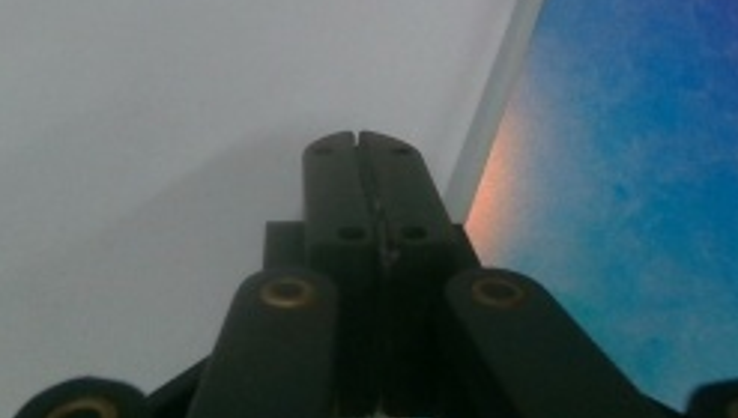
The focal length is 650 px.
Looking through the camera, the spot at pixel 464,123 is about 11.1 centimeters away.
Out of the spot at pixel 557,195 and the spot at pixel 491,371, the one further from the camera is the spot at pixel 557,195.
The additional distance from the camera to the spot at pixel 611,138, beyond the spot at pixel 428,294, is 3.7 centimeters.
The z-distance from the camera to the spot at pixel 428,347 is 7.6 centimeters.
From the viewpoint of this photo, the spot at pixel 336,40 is 12.6 centimeters away.
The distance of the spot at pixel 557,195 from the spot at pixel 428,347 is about 4.3 centimeters.
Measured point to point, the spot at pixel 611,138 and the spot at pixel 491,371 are 6.7 centimeters apart.
